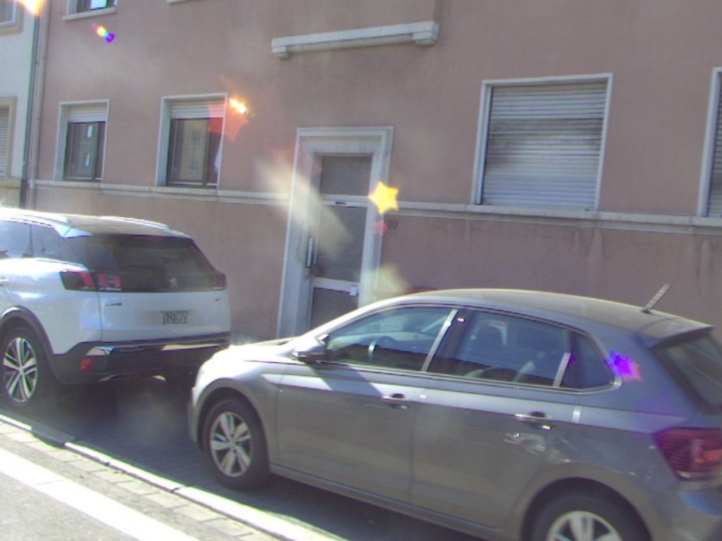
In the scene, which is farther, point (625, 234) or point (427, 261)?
point (427, 261)

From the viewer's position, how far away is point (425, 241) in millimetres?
9635

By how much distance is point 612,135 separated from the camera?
7994 mm

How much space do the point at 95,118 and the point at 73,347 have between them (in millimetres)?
9650

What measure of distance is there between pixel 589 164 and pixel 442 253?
214 centimetres

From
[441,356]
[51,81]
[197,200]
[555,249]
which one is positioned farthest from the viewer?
[51,81]

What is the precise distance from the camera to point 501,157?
9.16 m

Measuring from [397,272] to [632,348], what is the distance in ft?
21.1

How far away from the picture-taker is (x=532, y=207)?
878 cm

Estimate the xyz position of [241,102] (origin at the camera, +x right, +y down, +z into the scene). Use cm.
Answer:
(-178, -248, 1213)

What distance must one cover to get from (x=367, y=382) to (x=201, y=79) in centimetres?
949

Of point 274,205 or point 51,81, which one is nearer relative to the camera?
point 274,205

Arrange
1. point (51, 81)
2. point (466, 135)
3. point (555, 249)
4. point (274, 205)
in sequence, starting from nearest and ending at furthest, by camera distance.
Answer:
point (555, 249)
point (466, 135)
point (274, 205)
point (51, 81)

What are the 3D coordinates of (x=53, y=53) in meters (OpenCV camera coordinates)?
(-5.86, -4.06, 15.93)

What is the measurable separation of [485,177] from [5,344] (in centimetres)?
536

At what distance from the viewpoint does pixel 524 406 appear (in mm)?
3704

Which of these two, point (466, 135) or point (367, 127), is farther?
point (367, 127)

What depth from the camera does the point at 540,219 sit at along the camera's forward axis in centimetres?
855

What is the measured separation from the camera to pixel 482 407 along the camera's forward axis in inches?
151

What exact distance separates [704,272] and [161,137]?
9.49m

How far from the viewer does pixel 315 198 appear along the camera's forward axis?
438 inches

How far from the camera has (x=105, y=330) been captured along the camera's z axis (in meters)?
6.54

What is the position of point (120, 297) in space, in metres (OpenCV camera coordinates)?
(-1.95, 0.22, 6.61)
